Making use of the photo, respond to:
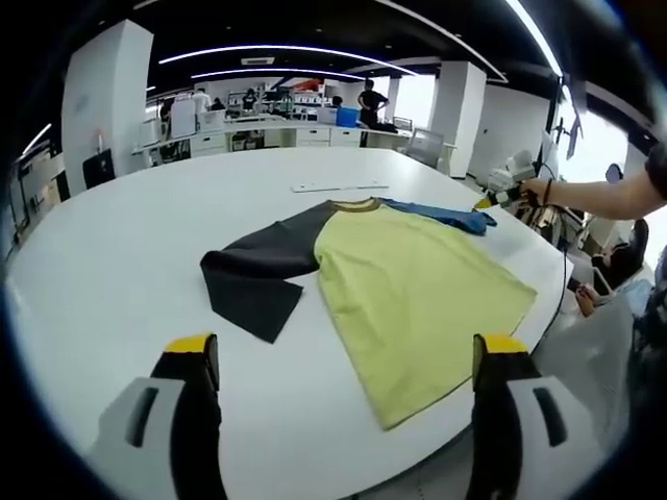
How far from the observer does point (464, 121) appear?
3.412 m

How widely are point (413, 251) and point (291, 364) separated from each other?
270 millimetres

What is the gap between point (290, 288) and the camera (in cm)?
27.4

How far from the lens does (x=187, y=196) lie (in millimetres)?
482

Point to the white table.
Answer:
(125,250)

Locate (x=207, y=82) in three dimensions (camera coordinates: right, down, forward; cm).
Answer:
(-399.3, -481.2, 419.2)

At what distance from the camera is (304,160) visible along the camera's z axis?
31.90 inches

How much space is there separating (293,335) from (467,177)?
544.5cm

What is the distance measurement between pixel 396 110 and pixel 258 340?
22.077 ft

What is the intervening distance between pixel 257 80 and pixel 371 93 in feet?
13.407

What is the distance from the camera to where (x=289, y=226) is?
0.397 m

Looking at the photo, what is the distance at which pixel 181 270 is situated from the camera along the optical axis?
0.887ft

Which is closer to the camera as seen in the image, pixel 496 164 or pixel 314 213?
pixel 314 213

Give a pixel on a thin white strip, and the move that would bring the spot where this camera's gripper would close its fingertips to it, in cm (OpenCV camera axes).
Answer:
[334, 189], offset (-2.2, -20.4, 45.7)

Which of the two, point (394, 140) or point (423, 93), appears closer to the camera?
point (394, 140)

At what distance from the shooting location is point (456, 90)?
314.7cm

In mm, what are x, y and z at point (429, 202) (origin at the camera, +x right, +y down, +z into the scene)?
(251, -125, 594)

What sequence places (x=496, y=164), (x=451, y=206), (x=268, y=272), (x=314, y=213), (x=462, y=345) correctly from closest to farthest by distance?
(x=462, y=345) → (x=268, y=272) → (x=314, y=213) → (x=451, y=206) → (x=496, y=164)

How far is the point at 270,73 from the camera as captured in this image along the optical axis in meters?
4.895
